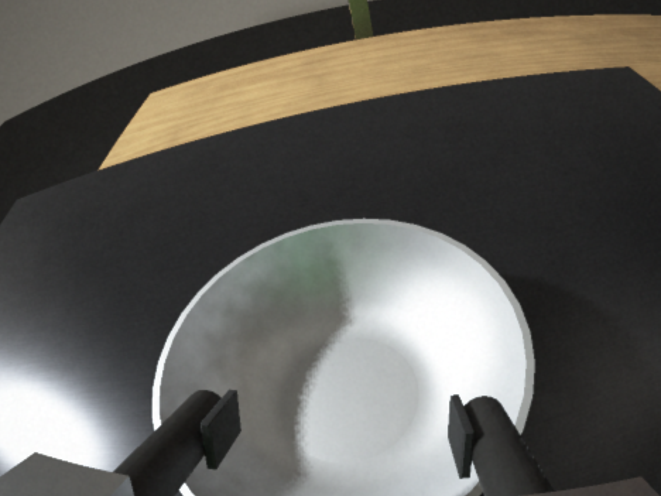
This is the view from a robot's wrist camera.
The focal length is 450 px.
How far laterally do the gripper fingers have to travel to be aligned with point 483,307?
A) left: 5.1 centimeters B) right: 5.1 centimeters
B) right: 5.1 centimeters
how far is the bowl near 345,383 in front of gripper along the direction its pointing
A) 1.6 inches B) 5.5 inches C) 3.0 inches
C) 3.0 inches
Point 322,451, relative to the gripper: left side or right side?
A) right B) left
B) left
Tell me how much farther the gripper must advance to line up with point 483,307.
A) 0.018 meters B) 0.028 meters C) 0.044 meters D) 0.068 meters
D) 0.068 meters
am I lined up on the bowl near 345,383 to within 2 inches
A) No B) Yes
B) Yes
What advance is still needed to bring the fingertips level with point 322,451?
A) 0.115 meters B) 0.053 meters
B) 0.053 meters
